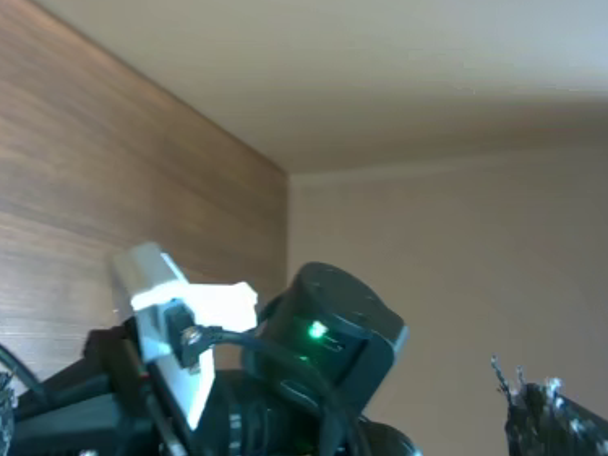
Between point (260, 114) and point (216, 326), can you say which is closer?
point (216, 326)

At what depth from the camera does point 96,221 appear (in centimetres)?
60.3

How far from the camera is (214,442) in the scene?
245 millimetres

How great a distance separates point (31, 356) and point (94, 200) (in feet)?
0.615

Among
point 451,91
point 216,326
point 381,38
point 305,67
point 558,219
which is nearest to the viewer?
point 216,326

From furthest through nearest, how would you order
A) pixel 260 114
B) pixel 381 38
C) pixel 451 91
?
pixel 260 114 > pixel 451 91 > pixel 381 38

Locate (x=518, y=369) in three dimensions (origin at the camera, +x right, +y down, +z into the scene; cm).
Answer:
(34.7, 23.0, 88.5)

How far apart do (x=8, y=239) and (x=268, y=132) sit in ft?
1.608

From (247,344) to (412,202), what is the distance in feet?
2.601

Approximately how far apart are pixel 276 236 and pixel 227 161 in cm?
21.5

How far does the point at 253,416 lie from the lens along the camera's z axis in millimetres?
268

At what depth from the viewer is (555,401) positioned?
0.087m

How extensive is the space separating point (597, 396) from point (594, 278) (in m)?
0.182

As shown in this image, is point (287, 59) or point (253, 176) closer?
point (287, 59)

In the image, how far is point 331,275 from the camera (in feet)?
0.935

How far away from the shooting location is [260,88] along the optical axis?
2.440 ft

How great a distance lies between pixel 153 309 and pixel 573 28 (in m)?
0.608

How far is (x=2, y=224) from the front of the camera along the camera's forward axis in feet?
1.605

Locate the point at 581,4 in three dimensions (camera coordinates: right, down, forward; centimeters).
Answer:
(29.5, -24.0, 57.4)

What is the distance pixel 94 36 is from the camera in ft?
1.993

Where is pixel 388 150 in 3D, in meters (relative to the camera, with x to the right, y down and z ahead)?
(0.153, -0.143, 0.976)

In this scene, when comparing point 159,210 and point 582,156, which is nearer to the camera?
point 159,210

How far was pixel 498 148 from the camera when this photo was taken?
0.955 m
